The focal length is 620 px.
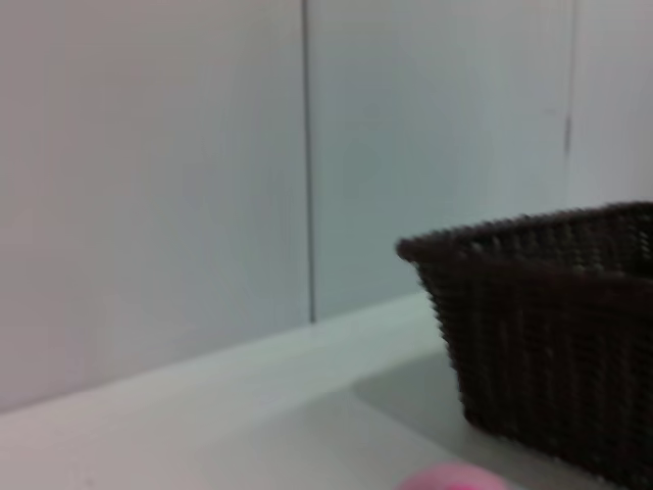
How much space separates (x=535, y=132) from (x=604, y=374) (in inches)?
19.45

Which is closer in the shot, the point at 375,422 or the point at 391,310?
the point at 375,422

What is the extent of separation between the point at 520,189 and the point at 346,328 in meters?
0.32

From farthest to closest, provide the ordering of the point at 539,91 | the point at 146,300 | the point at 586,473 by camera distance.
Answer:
1. the point at 539,91
2. the point at 146,300
3. the point at 586,473

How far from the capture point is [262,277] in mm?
624

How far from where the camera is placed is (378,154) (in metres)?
0.67

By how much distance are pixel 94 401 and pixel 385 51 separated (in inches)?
17.21

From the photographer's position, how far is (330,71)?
0.61 metres

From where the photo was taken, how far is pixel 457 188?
0.75 metres

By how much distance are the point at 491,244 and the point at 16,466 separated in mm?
400

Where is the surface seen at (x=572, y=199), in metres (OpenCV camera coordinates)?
(0.358, -0.068, 0.887)

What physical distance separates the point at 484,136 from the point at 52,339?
0.53m

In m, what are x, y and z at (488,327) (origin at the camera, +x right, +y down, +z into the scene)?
(0.114, 0.054, 0.424)

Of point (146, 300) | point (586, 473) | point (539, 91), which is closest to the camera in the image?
point (586, 473)

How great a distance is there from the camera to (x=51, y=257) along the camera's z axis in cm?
50.6

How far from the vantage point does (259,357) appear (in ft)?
1.98

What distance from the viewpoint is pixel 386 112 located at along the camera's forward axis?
2.181 ft

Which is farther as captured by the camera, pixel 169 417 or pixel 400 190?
pixel 400 190

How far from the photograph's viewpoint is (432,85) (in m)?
0.69

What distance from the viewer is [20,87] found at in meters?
0.47

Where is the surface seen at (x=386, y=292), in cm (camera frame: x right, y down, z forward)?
(7.8, 5.3, 72.7)

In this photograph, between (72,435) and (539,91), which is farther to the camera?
(539,91)

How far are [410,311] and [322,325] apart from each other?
0.11 m
